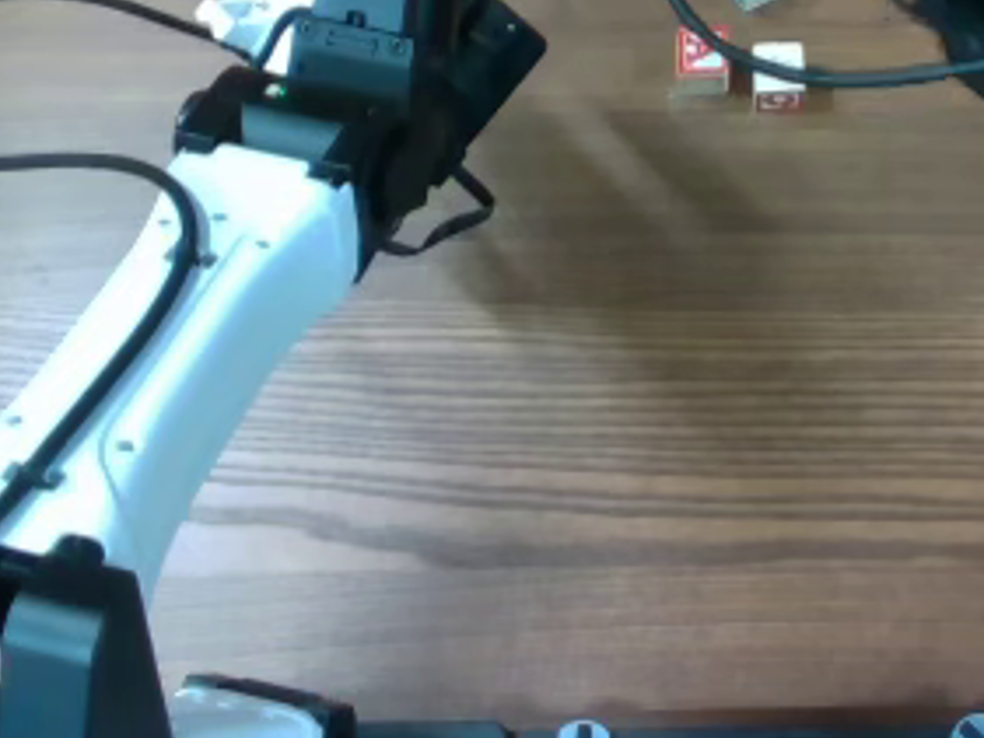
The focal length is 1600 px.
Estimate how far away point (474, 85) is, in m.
0.765
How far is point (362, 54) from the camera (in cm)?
63.8
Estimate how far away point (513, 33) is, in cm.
78.2
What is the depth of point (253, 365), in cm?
53.3
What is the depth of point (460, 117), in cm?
76.5
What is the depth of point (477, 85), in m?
0.765
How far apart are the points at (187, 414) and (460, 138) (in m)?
0.300
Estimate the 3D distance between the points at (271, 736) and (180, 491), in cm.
19.8
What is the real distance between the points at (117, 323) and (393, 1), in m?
0.188
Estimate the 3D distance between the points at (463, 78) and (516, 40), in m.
0.036
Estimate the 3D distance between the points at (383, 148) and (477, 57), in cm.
17.0
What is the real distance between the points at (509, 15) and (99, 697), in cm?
43.1
